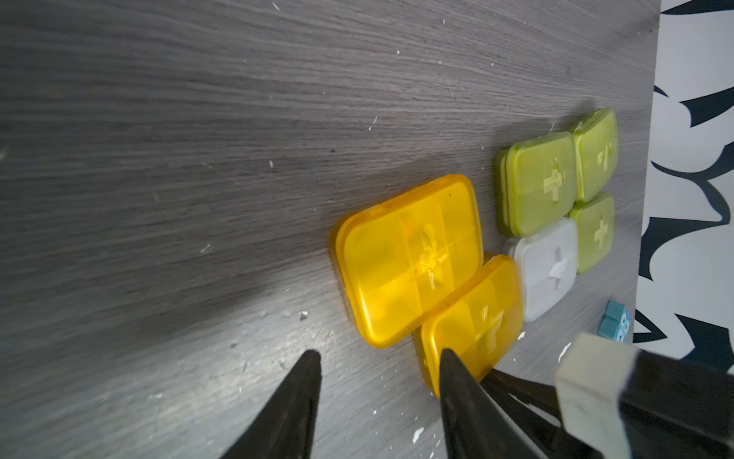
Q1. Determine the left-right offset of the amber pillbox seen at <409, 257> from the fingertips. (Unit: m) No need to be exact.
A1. 0.02 m to the right

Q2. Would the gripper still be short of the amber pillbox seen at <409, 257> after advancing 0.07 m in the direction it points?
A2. no

